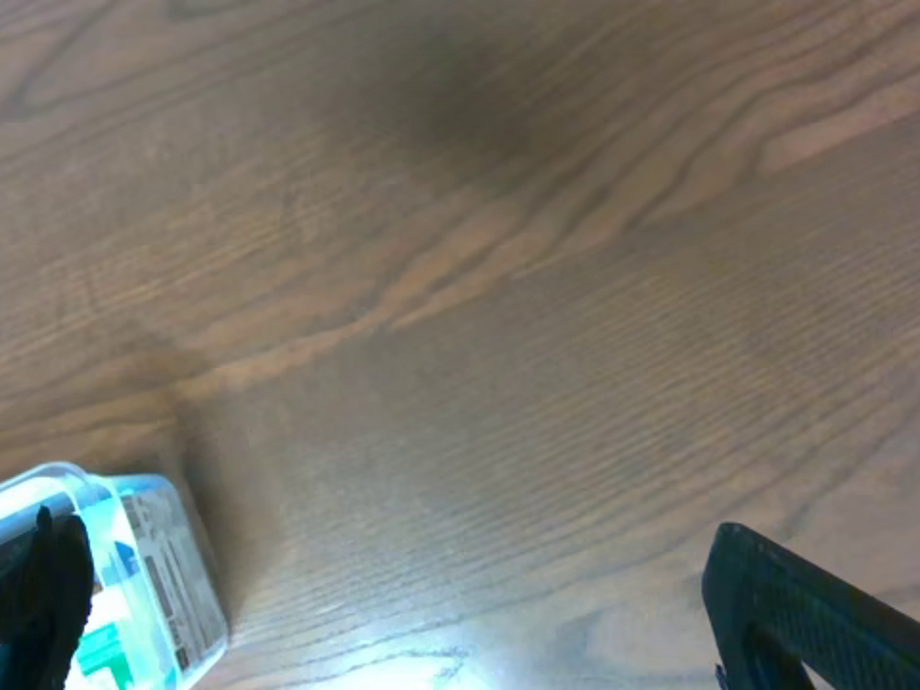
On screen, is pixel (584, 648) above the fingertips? no
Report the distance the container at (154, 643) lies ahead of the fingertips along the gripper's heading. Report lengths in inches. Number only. 5.1
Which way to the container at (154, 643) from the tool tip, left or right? left
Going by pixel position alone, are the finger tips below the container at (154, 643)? no
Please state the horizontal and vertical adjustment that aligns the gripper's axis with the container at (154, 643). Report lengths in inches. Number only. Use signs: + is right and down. [-4.5, 6.9]
